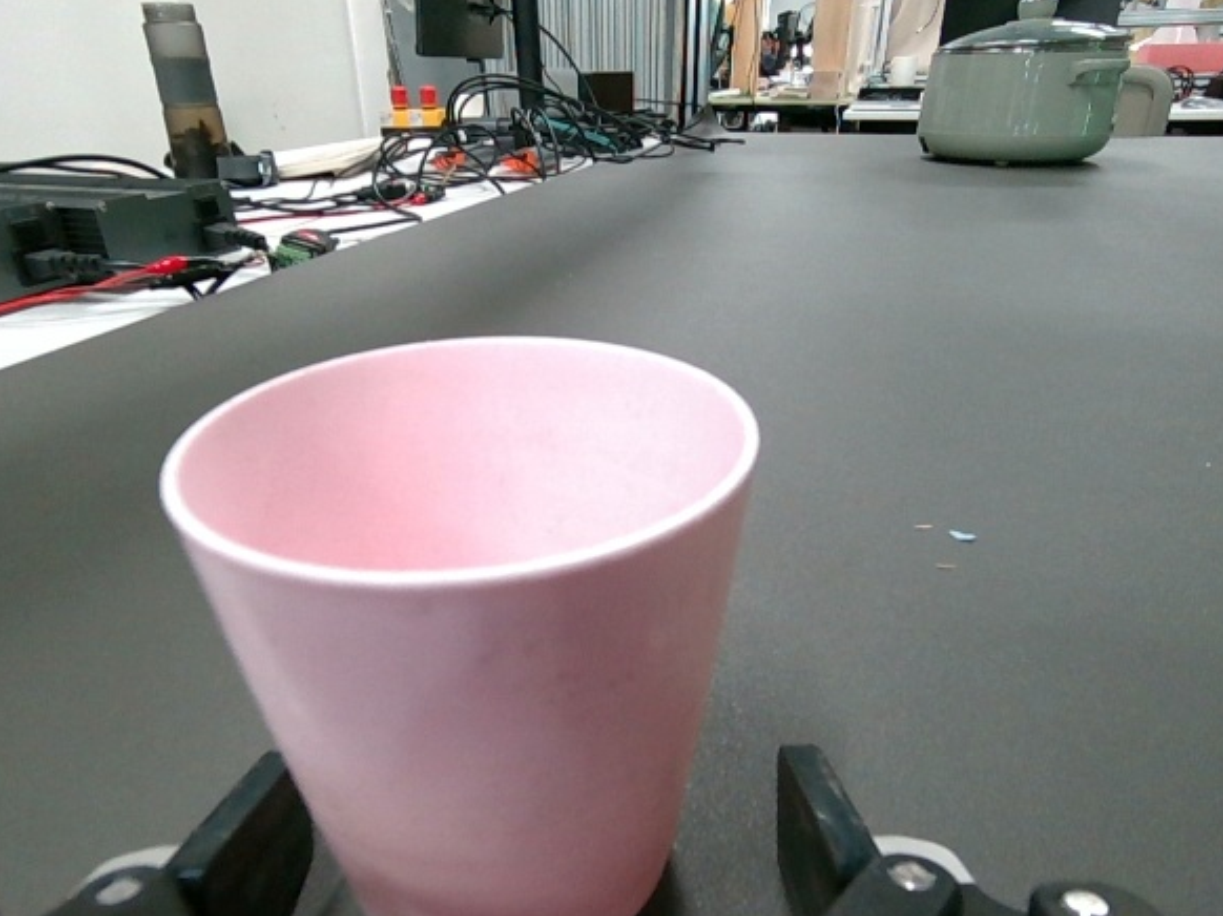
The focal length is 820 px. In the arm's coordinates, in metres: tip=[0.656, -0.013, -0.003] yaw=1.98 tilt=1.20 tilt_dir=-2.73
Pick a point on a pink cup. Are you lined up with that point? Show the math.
Pink cup: at (469, 646)
Going straight down, the gripper lands at: (548, 804)
Offset right in the image ≈ 0.000 m
Offset up in the image ≈ -0.055 m, ignoring height (the point only appears above the landing spot because of the viewpoint)
Image right, in the arm's axes = (cos(yaw), sin(yaw)) = (cos(1.98), sin(1.98)) = (-0.398, 0.917)
Image up, in the arm's axes = (-sin(yaw), cos(yaw)) = (-0.917, -0.398)
Move = offset right · image right + offset up · image up = 0.000 · (-0.398, 0.917) + (-0.055) · (-0.917, -0.398) = (0.050, 0.022) m
Goal = tip + move = (0.656, -0.013) + (0.050, 0.022) = (0.706, 0.009) m
Length of the move = √(0.050² + 0.022²) = 0.055 m
Lined up (within 0.02 m)? 0.055 ≥ 0.02, so no
